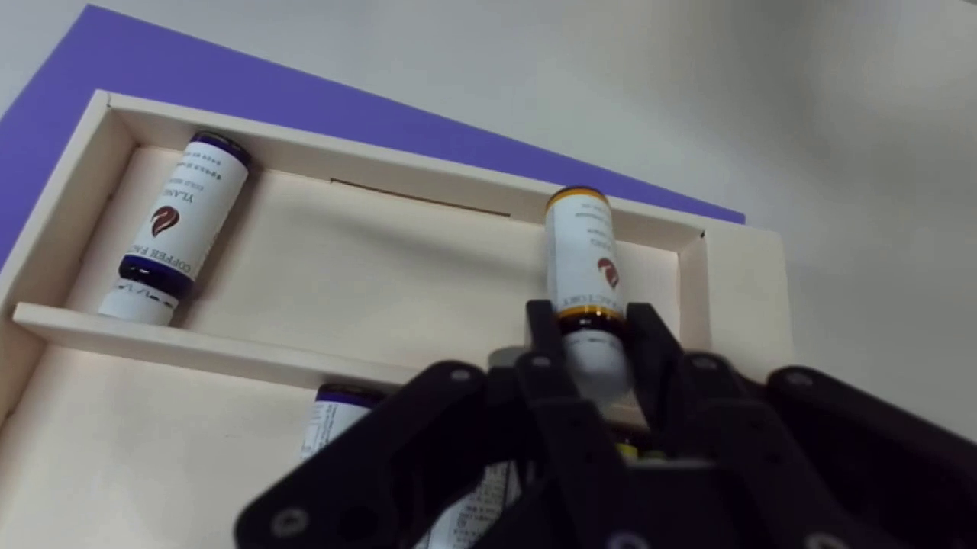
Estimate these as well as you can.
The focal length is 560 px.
the orange-banded bottle, width
(in cm) Round it. Digits only.
2
What's the camera depth reading for the orange-banded bottle? (in cm) Round it. Digits only.
17
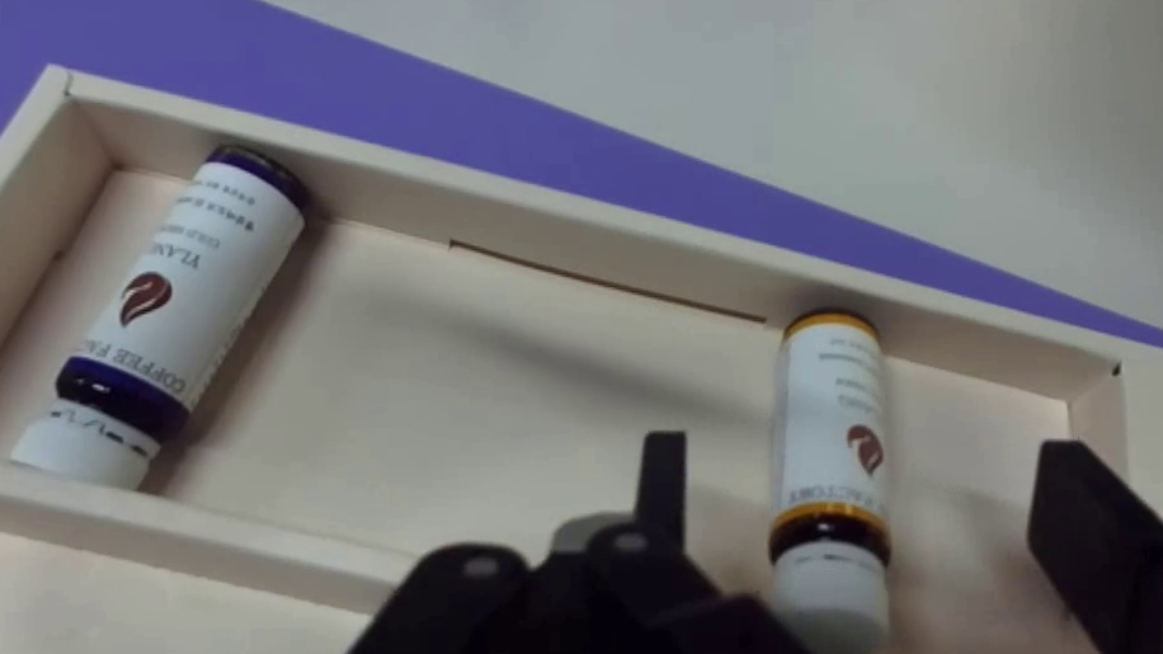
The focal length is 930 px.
What's the camera depth reading for the bottle at (136,375)? (in cm) Round it. Digits only.
18
